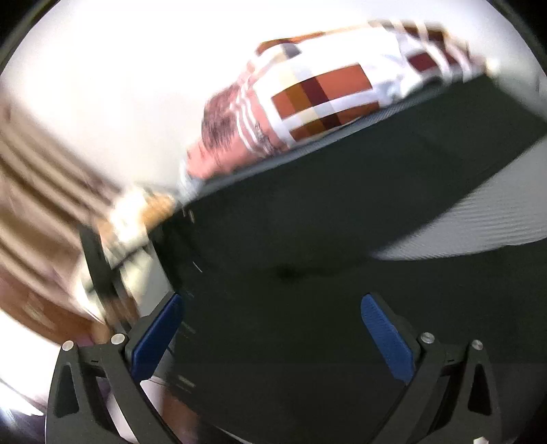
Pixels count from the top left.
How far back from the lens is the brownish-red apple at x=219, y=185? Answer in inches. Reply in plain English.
I can't answer that: there isn't a brownish-red apple in the photo.
